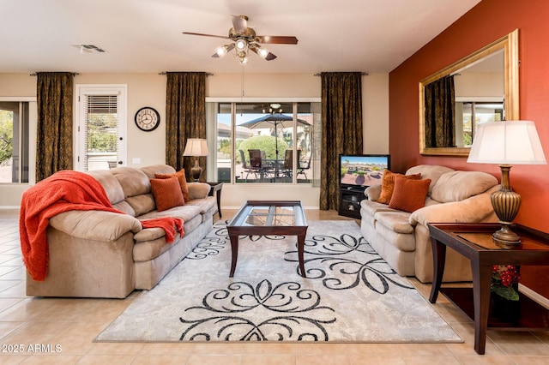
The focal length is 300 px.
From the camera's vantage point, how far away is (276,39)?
341 centimetres

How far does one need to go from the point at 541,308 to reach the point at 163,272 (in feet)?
9.22

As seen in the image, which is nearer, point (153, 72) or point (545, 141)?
point (545, 141)

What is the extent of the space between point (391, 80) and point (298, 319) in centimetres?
519

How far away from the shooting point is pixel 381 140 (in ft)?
19.5

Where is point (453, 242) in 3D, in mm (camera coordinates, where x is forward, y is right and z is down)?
(1867, 1130, 382)

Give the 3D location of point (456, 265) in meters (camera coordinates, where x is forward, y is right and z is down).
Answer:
(2.56, 1.58, 0.72)

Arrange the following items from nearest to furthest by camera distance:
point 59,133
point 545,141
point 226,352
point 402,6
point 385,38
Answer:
point 226,352 < point 545,141 < point 402,6 < point 385,38 < point 59,133

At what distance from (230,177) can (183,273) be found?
11.4ft

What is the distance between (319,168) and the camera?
5961mm

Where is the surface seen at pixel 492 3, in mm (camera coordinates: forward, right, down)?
(2939, 2171, -1779)

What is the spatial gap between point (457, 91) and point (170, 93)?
4879mm

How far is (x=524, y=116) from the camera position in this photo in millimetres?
2529

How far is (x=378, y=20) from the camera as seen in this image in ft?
11.9

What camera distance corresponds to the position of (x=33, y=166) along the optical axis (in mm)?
5984

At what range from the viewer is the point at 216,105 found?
599cm

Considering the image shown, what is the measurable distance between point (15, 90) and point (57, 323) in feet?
20.1

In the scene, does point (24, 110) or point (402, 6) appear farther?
point (24, 110)

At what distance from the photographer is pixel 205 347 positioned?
1.72 metres

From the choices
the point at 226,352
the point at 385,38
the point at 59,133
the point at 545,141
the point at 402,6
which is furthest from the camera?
the point at 59,133

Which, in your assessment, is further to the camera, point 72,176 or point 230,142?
point 230,142

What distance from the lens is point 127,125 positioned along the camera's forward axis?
5.98 metres

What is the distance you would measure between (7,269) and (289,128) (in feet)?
15.8
